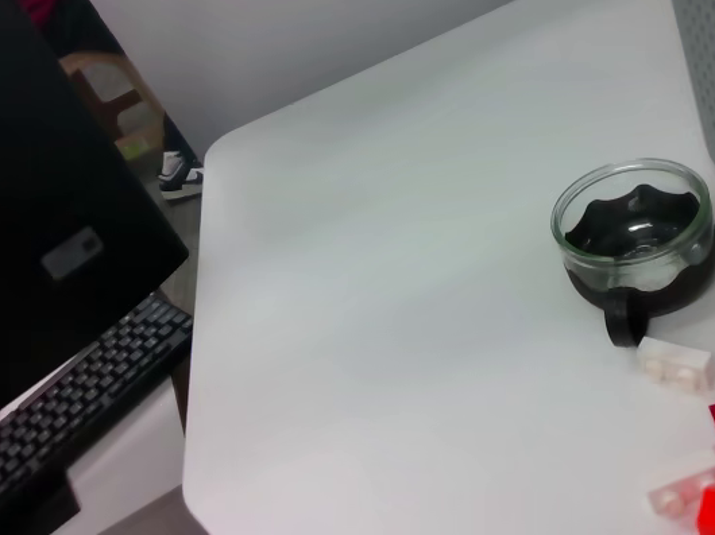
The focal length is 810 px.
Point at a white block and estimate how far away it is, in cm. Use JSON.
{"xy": [684, 367], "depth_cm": 35.4}
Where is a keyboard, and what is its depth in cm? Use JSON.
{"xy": [39, 439], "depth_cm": 78.0}
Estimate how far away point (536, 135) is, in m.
0.548
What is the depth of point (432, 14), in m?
0.760
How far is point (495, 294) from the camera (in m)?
0.446
